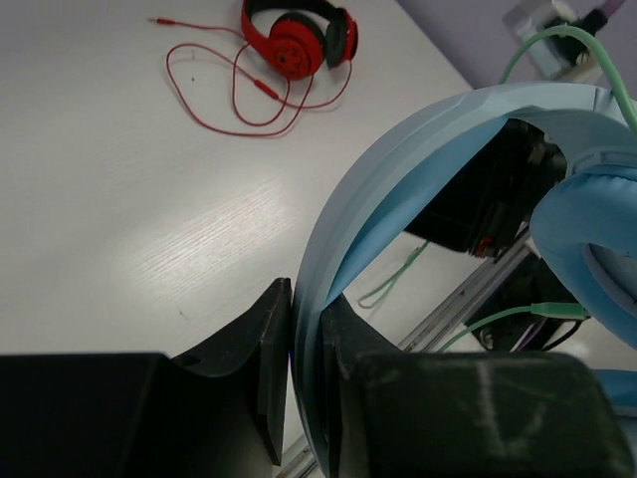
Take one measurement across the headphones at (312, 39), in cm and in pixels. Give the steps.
Actual size ≈ 16.7 cm
Edges: (247, 39), (357, 39)
Apparent size = 357 - 247 = 110 px
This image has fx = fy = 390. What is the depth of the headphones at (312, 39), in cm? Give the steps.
Depth = focal length × actual size / apparent size = 390 × 16.7 / 110 = 59.2 cm
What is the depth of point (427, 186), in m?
0.122
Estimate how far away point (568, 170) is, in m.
0.153
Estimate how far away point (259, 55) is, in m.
0.605
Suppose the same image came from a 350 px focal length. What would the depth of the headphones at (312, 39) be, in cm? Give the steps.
Depth = focal length × actual size / apparent size = 350 × 16.7 / 110 = 53.1 cm
